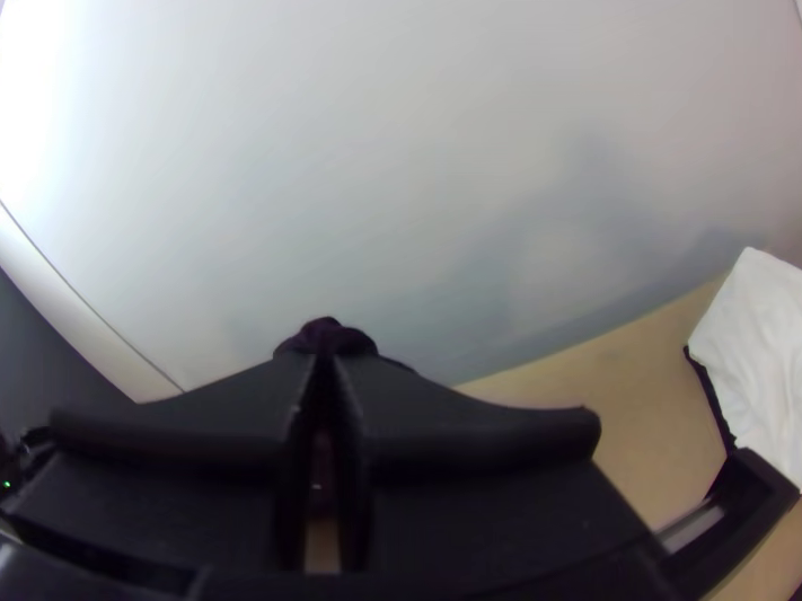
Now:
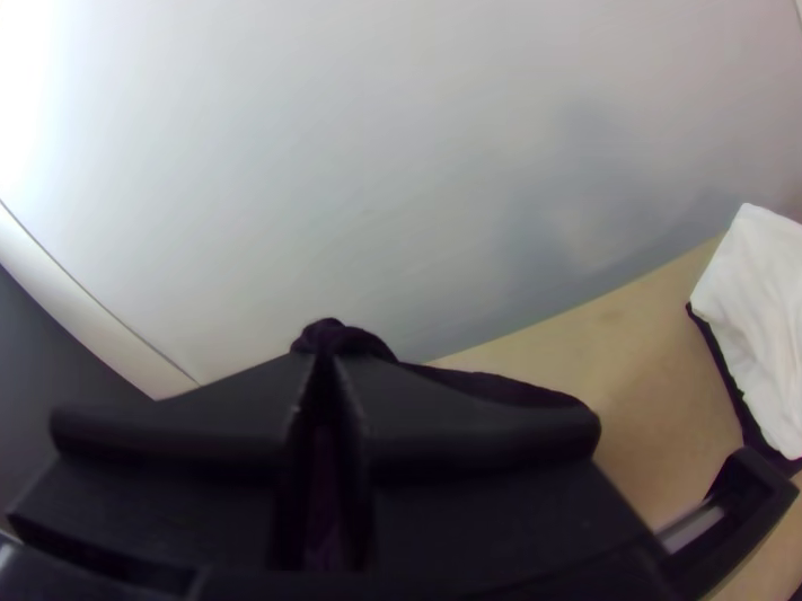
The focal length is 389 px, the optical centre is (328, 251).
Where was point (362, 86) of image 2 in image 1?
[370, 114]
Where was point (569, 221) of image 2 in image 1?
[569, 258]
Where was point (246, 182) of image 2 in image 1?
[248, 203]
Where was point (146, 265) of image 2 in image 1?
[143, 277]
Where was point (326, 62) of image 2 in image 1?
[335, 88]
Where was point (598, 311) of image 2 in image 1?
[594, 350]
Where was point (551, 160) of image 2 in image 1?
[555, 197]
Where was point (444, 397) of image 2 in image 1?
on the gripper
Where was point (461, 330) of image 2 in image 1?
[456, 360]
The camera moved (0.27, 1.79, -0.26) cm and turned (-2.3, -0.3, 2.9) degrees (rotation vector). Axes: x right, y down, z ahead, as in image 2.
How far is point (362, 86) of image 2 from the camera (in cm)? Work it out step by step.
In image 1: (370, 114)
Lens distortion: too large to triangulate
Depth by eye ≈ 48.8 cm
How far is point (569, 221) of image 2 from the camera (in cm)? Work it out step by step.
In image 1: (569, 258)
Lens distortion: too large to triangulate
Depth by eye ≈ 52.2 cm
